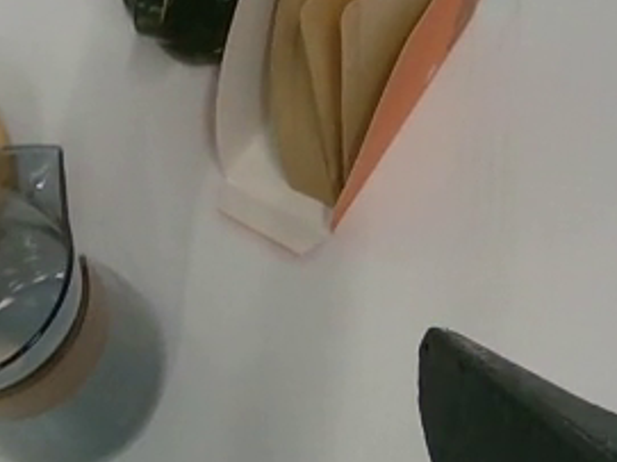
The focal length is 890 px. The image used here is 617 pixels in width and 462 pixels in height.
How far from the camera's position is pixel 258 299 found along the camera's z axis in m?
0.373

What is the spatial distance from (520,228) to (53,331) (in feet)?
0.705

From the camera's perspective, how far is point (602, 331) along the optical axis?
36.9 cm

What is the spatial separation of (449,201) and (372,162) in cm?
3.8

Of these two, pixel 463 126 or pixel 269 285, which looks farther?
pixel 463 126

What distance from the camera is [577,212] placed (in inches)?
15.27

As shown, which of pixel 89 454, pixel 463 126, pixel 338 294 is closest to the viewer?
pixel 89 454

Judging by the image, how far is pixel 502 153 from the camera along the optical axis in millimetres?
399

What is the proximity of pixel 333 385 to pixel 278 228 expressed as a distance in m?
0.071

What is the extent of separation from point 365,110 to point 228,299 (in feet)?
0.317

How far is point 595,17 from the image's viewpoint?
0.424m

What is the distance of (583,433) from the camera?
0.334 ft

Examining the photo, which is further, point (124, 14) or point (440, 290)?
point (124, 14)

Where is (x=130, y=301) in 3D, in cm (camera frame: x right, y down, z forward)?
(-7.5, 3.0, 37.2)

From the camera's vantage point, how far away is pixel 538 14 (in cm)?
42.5

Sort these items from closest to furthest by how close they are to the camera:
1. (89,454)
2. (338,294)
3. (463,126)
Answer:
1. (89,454)
2. (338,294)
3. (463,126)

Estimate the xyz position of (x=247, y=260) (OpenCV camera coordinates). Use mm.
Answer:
(-27, 13, 379)

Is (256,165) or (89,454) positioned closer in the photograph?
(89,454)

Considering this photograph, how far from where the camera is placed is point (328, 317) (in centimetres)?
37.0

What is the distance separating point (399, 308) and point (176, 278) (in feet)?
0.305

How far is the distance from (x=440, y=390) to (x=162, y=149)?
0.279 metres

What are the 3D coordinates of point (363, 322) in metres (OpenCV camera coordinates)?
(0.021, 0.037, 0.369)

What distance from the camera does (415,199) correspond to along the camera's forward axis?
1.282 ft
